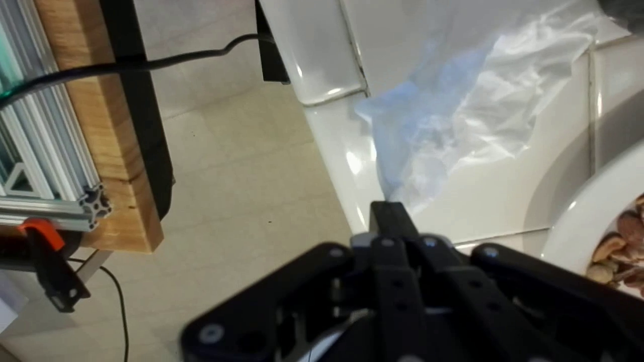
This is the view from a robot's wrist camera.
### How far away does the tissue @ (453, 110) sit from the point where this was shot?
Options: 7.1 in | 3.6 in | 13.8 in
7.1 in

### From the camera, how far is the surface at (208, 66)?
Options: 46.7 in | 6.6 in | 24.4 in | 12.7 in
46.7 in

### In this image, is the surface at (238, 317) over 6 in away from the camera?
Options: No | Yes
No

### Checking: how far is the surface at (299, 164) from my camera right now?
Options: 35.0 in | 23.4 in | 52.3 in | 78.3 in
52.3 in

